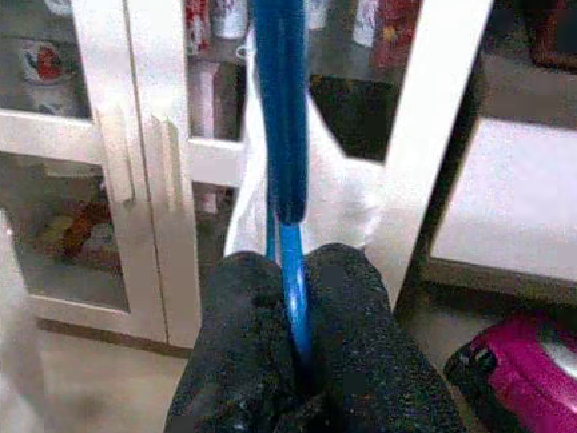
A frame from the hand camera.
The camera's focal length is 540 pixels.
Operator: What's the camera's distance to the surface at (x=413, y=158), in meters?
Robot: 0.618
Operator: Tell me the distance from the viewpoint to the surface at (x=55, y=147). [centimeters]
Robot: 74.8
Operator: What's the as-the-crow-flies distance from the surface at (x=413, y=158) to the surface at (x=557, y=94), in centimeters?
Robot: 15.2
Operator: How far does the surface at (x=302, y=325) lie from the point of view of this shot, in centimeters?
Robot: 7.5
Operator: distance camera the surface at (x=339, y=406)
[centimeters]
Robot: 6.1
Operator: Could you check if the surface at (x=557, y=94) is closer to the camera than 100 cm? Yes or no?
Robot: Yes.
